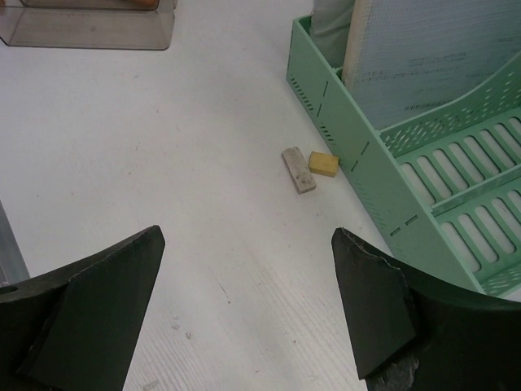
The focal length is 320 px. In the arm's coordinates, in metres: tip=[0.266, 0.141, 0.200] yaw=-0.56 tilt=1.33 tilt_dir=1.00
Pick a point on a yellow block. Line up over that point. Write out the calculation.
Yellow block: at (323, 164)
Going straight down, the gripper lands at: (247, 295)
Error right in the picture ≈ 0.082 m
Error up in the picture ≈ 0.141 m
Picture right, in the arm's axes = (cos(yaw), sin(yaw)) = (cos(-0.56), sin(-0.56)) = (0.847, -0.531)
Picture up, in the arm's axes = (-sin(yaw), cos(yaw)) = (0.531, 0.847)
Move = error right × picture right + error up × picture up = 0.082 × (0.847, -0.531) + 0.141 × (0.531, 0.847) = (0.144, 0.076) m
Target = tip + move = (0.266, 0.141) + (0.144, 0.076) = (0.410, 0.217) m
Distance to move = √(0.144² + 0.076²) = 0.163 m
Lined up to begin with (within 0.02 m)? 0.163 ≥ 0.02, so no
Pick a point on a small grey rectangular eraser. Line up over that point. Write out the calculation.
Small grey rectangular eraser: at (297, 169)
Going straight down, the gripper lands at: (247, 295)
Error right in the picture ≈ 0.053 m
Error up in the picture ≈ 0.134 m
Picture right, in the arm's axes = (cos(yaw), sin(yaw)) = (cos(-0.56), sin(-0.56)) = (0.847, -0.531)
Picture up, in the arm's axes = (-sin(yaw), cos(yaw)) = (0.531, 0.847)
Move = error right × picture right + error up × picture up = 0.053 × (0.847, -0.531) + 0.134 × (0.531, 0.847) = (0.116, 0.085) m
Target = tip + move = (0.266, 0.141) + (0.116, 0.085) = (0.382, 0.226) m
Distance to move = √(0.116² + 0.085²) = 0.144 m
Lined up to begin with (within 0.02 m)? 0.144 ≥ 0.02, so no
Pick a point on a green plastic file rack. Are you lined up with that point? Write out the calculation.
Green plastic file rack: at (424, 163)
Going straight down, the gripper lands at: (247, 295)
Error right in the picture ≈ 0.207 m
Error up in the picture ≈ 0.152 m
Picture right, in the arm's axes = (cos(yaw), sin(yaw)) = (cos(-0.56), sin(-0.56)) = (0.847, -0.531)
Picture up, in the arm's axes = (-sin(yaw), cos(yaw)) = (0.531, 0.847)
Move = error right × picture right + error up × picture up = 0.207 × (0.847, -0.531) + 0.152 × (0.531, 0.847) = (0.256, 0.019) m
Target = tip + move = (0.266, 0.141) + (0.256, 0.019) = (0.522, 0.160) m
Distance to move = √(0.256² + 0.019²) = 0.257 m
Lined up (within 0.02 m)? 0.257 ≥ 0.02, so no
